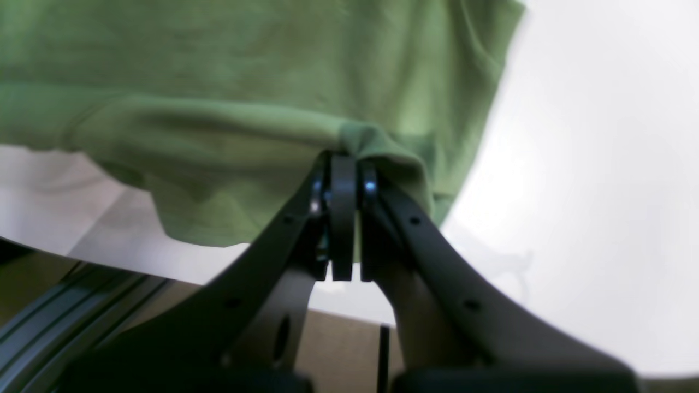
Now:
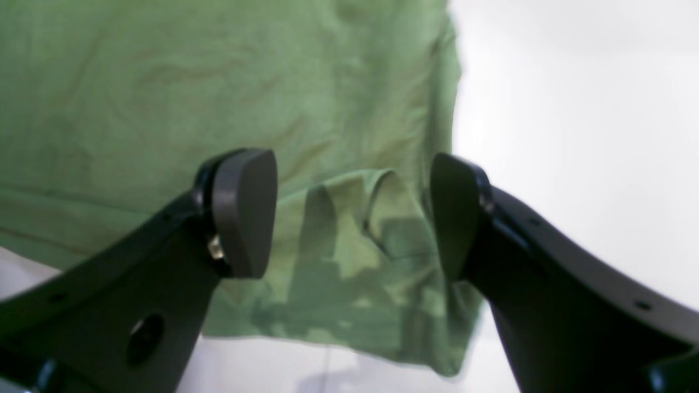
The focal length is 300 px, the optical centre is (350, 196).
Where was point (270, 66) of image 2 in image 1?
out of view
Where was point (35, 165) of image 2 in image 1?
out of view
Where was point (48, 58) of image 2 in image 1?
out of view
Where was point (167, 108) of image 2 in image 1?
out of view
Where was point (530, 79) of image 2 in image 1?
out of view
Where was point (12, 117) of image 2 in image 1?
out of view
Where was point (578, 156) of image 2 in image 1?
out of view
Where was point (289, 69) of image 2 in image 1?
out of view
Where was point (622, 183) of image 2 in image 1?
out of view
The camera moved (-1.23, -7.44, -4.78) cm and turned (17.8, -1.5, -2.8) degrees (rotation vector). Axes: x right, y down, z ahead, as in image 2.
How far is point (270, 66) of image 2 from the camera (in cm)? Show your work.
In image 1: out of view, so can't triangulate
Depth by eye ≈ 23.7 cm
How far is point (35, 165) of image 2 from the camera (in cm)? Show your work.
In image 1: out of view, so can't triangulate
Depth by eye ≈ 27.1 cm
